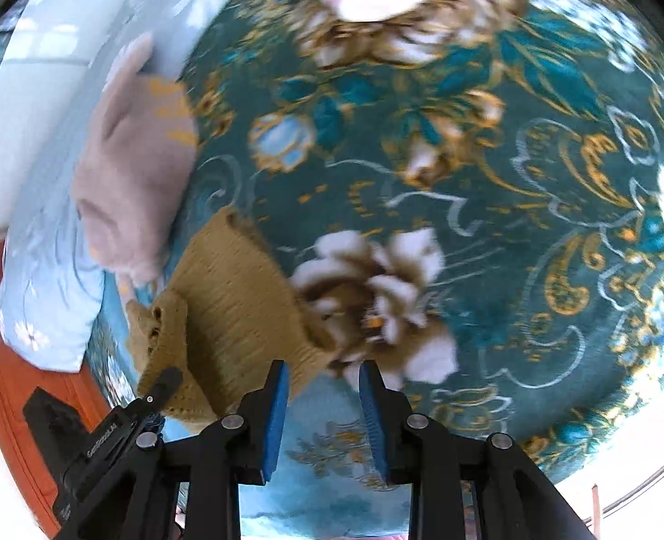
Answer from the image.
Depth comparison between the spot at x=463, y=120 and the spot at x=384, y=115: which is farther?
A) the spot at x=463, y=120 B) the spot at x=384, y=115
=> B
Using depth, how far is the spot at x=502, y=444 from the spot at x=463, y=120?
A) 8.3 cm B) 20.6 cm C) 13.1 cm
=> B
Find the depth of the spot at x=501, y=382.
A) 18.6 cm B) 27.7 cm
=> A
How far off is the spot at x=441, y=368 from whoever took this picture?
A) 2.7 cm B) 21.0 cm C) 10.7 cm D) 5.4 cm
=> B
Less than 72 cm from the camera: is that where the spot at x=226, y=190 is?
A) No B) Yes
=> B
Which of these two is further from the camera: the spot at x=502, y=444, the spot at x=295, y=531?
A) the spot at x=502, y=444 B) the spot at x=295, y=531
=> B
what's the real distance the spot at x=384, y=115 to the spot at x=501, y=382
A) 50.6 cm B) 109.5 cm C) 10.8 cm D) 23.4 cm
=> D
Can you estimate how far the spot at x=295, y=531 is from the spot at x=226, y=190?
A) 86.0 cm B) 56.5 cm
=> B
